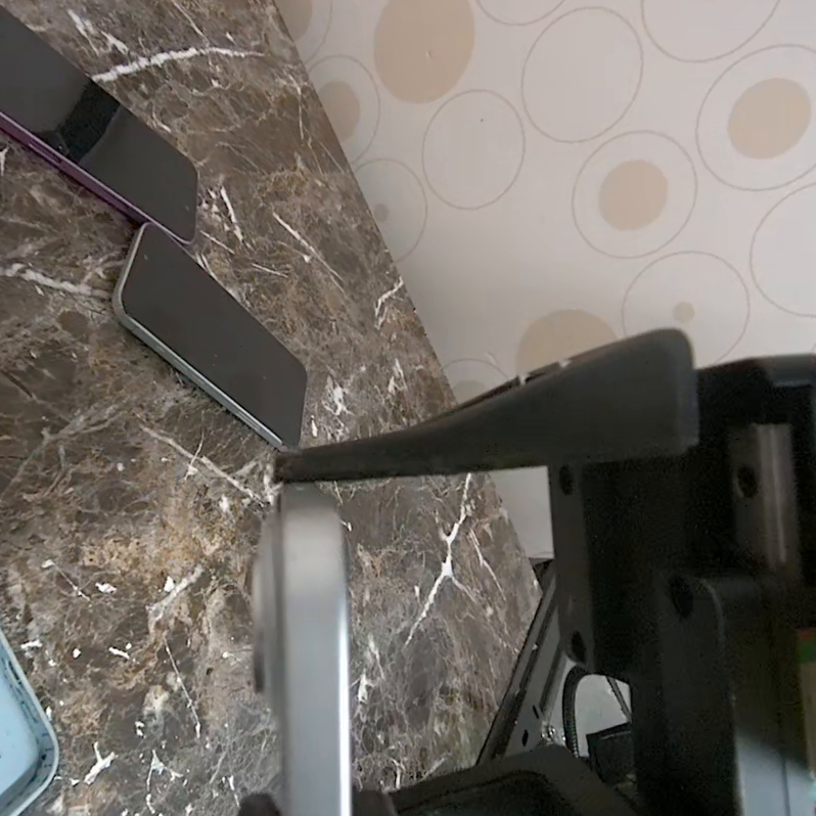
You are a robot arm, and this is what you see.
The grey phone at (215, 336), length end to end?
Answer:
145 millimetres
At which pixel can you see a purple phone, and how far away, in millimetres?
Answer:
(70, 111), 374 millimetres
